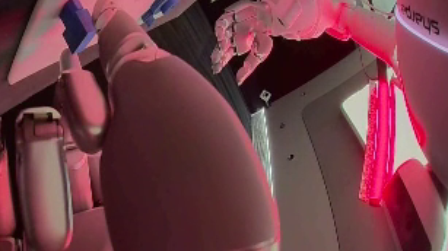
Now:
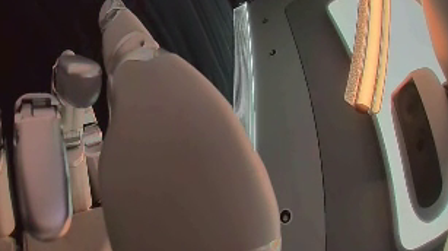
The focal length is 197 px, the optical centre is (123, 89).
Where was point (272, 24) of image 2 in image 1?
[289, 128]
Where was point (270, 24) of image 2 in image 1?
[287, 128]
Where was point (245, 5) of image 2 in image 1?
[263, 110]
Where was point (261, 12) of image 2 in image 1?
[279, 117]
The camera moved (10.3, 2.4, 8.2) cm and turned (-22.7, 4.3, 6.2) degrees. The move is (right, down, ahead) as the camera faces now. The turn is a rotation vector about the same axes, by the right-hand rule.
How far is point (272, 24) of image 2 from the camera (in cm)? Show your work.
Same point in image 1: (289, 128)
Lens distortion: too large to triangulate
Depth ≈ 219.2 cm
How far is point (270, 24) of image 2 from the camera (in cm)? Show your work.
Same point in image 1: (287, 128)
Lens distortion: too large to triangulate
Depth ≈ 221.9 cm
